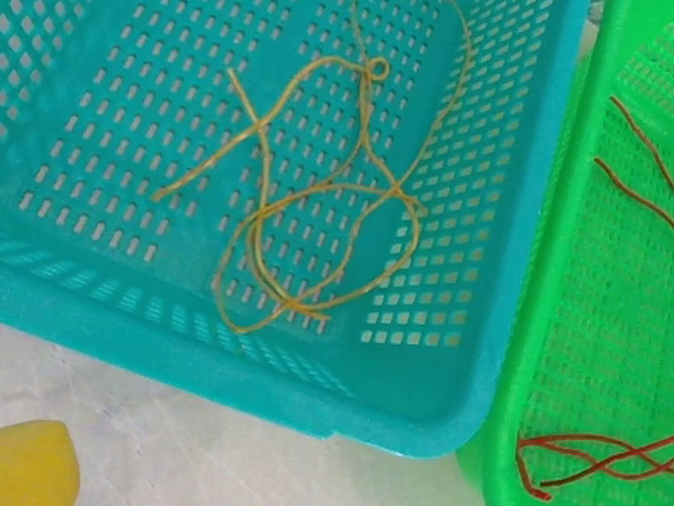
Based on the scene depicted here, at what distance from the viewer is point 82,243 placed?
303 millimetres

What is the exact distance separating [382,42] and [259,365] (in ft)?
0.810

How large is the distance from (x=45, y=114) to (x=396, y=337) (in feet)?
0.681

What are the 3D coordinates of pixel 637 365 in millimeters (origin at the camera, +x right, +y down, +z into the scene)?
(207, 77, 406)

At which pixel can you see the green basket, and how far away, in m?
(590, 113), 0.307 m

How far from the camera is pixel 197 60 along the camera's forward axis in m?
0.339

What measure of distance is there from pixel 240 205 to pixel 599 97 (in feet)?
0.663

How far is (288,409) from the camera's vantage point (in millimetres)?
221

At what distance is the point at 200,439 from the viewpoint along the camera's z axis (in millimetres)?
309

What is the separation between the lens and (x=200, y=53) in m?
0.341

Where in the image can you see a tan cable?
(396,191)

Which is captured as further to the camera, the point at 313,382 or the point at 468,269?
the point at 468,269

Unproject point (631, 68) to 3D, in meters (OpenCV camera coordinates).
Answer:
(0.217, -0.136, 0.425)

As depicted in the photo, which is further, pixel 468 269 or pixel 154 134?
pixel 154 134

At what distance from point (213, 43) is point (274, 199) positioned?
9.7 centimetres

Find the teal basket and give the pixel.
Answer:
(45, 268)

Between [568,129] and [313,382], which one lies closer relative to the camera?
[313,382]

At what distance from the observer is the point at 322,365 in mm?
308

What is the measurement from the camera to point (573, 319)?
39.4cm

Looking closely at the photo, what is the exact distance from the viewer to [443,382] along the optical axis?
0.847ft
